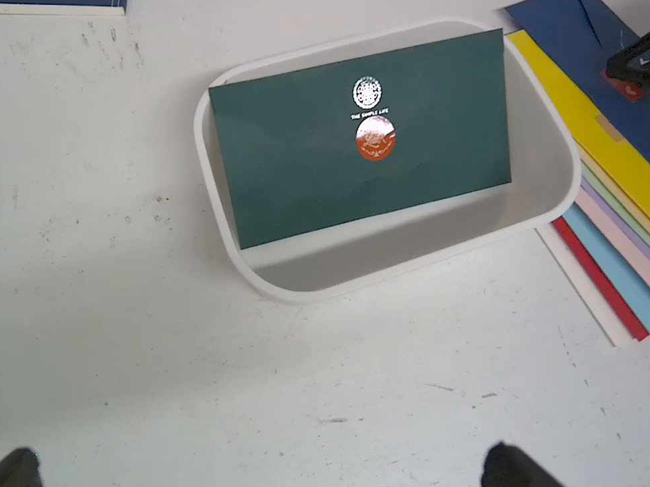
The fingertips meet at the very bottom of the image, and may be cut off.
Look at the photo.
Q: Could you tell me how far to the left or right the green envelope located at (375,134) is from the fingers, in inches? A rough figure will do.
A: Right: 3 in
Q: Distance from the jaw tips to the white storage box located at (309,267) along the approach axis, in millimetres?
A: 214 mm
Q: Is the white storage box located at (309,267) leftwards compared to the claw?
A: No
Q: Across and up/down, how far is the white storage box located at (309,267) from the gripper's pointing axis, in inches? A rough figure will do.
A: Right: 1 in; down: 4 in
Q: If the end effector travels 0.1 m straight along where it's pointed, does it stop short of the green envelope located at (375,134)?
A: Yes
